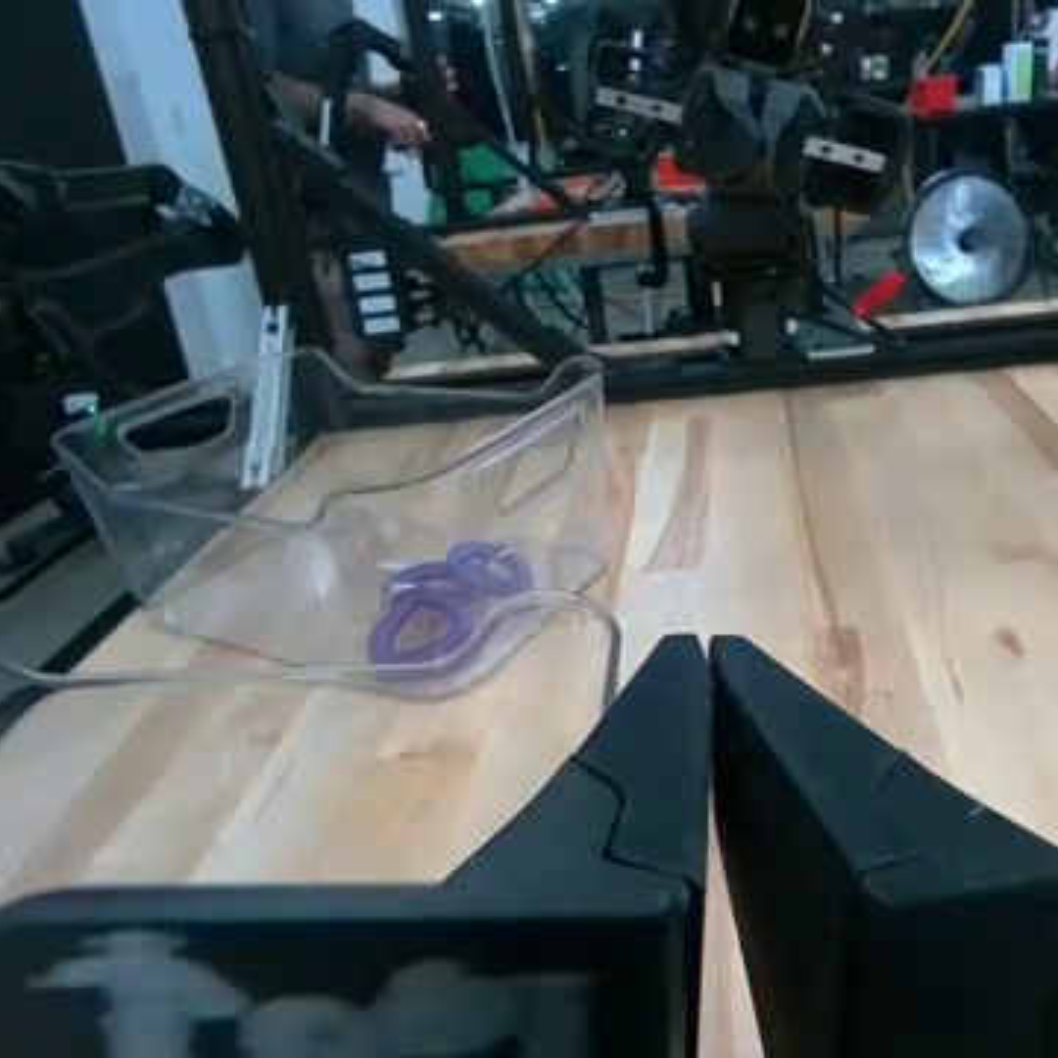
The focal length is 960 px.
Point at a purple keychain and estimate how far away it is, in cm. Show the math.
Location: (468, 589)
Edge pixels: (367, 640), (527, 565)
Size in the image = sqrt((527 - 367)^2 + (640 - 565)^2) = 177 px
Real size ≈ 8.6 cm
Distance = focal length * real size / size in the image = 960 * 8.6 / 177 = 46.6 cm
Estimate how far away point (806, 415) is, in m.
0.680
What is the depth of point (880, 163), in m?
0.554
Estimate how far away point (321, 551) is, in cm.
40.4
